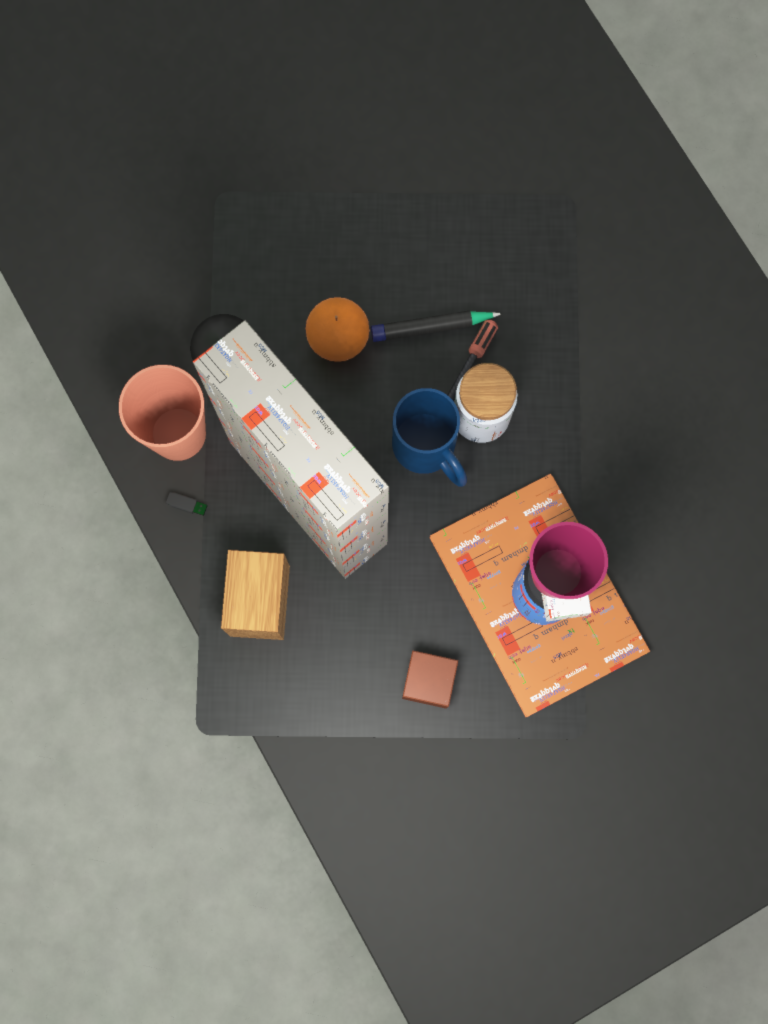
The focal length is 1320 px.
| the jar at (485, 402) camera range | 1.35m. |
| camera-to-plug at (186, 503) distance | 1.42m. |
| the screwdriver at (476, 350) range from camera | 1.45m. |
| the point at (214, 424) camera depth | 1.45m. |
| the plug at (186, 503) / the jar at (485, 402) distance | 0.34m. |
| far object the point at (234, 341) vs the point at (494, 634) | The point at (494, 634). |
